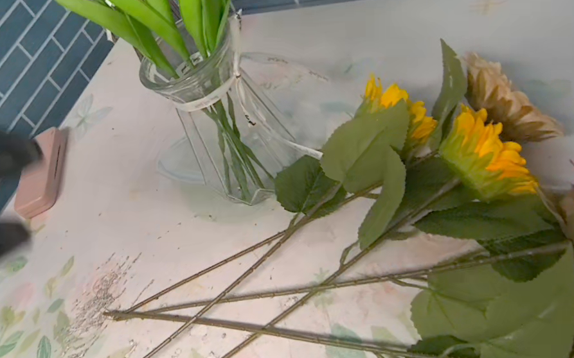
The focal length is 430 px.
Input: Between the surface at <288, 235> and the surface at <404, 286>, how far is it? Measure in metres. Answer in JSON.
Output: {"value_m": 0.120}
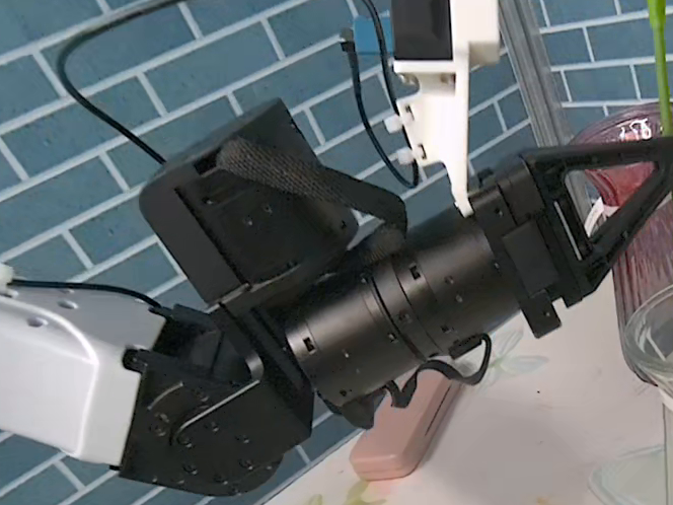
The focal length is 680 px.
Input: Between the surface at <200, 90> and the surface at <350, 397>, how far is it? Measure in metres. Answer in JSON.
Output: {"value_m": 0.483}
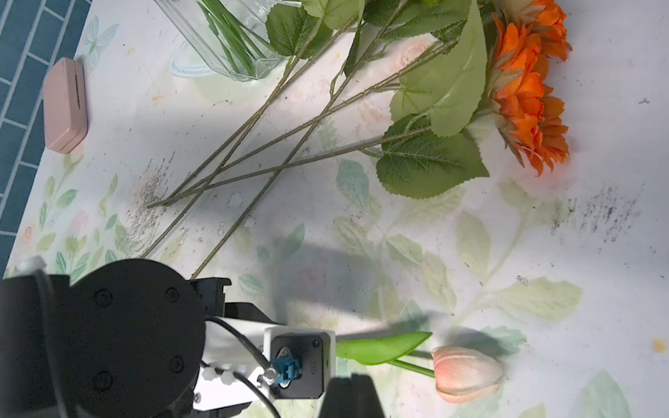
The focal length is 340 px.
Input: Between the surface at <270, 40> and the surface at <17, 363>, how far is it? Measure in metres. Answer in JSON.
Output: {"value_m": 0.326}
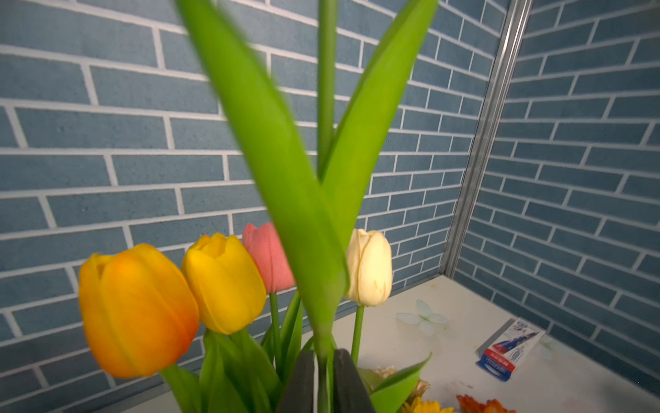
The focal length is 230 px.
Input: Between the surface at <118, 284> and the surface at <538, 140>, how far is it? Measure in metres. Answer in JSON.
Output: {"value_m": 0.739}
